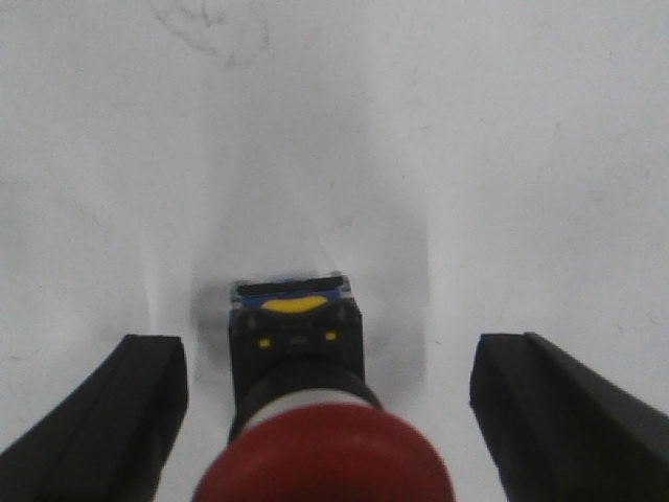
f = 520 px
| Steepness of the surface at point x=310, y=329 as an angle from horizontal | 11 deg |
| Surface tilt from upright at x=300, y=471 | 57 deg |
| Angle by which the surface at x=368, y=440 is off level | 61 deg |
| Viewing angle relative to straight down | 16 deg |
